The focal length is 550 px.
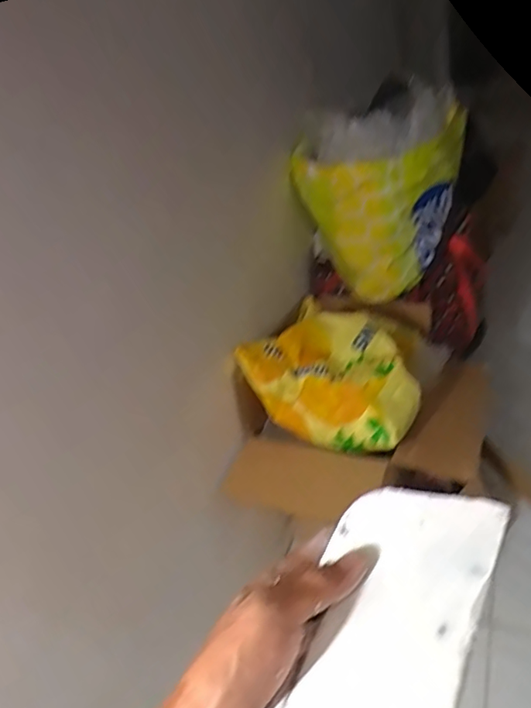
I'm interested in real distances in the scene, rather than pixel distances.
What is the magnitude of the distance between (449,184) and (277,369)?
0.658 meters

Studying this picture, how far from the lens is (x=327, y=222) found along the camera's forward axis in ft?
4.500

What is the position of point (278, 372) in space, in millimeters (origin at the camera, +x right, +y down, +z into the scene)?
(27, 40, 1156)

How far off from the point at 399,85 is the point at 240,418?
950mm

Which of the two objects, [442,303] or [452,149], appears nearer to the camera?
[452,149]

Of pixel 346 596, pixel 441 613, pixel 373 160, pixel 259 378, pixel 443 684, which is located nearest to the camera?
pixel 443 684

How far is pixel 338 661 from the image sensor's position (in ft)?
0.885

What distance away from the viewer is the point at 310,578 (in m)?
0.284

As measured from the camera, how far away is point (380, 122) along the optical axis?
131.4cm

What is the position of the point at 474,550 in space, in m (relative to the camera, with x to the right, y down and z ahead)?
(0.106, 0.100, 0.277)

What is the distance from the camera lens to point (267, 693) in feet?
0.852

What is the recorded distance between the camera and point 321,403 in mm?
1108

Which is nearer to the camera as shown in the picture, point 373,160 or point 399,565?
point 399,565

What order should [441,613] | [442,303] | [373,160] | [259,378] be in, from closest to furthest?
[441,613], [259,378], [373,160], [442,303]

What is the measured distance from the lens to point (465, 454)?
3.714 feet

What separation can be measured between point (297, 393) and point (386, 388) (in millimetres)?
185

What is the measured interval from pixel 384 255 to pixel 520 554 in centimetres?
81.0

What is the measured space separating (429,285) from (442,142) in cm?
35.1

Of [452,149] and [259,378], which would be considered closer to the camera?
[259,378]

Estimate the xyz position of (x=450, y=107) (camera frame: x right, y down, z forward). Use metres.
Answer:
(0.452, -0.601, 1.328)

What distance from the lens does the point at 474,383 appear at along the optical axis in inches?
49.96

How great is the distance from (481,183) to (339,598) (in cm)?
201.4

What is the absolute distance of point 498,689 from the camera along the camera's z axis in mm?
1150
